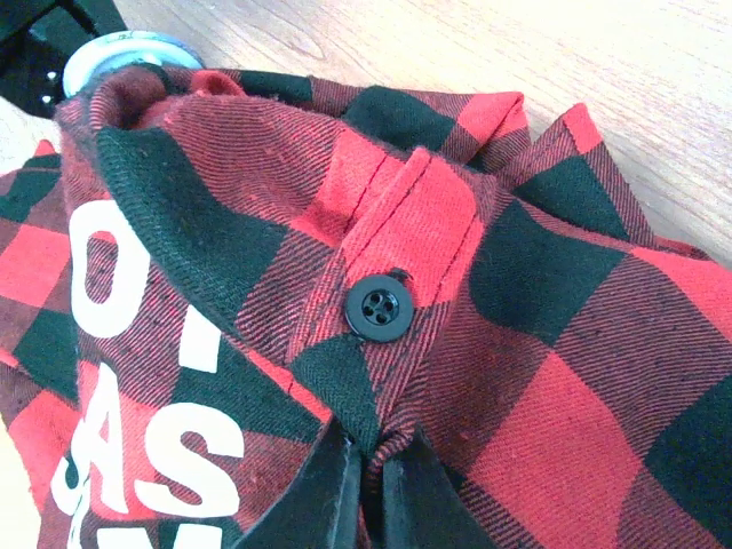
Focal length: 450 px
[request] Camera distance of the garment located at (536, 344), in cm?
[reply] 12.3 centimeters
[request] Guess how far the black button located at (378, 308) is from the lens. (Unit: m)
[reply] 0.085 meters
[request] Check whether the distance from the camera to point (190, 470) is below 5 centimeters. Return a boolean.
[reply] False
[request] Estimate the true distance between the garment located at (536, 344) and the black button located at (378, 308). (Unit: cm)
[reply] 6.0 centimeters
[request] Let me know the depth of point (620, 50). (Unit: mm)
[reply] 207 millimeters
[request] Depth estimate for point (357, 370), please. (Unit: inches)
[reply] 3.2 inches
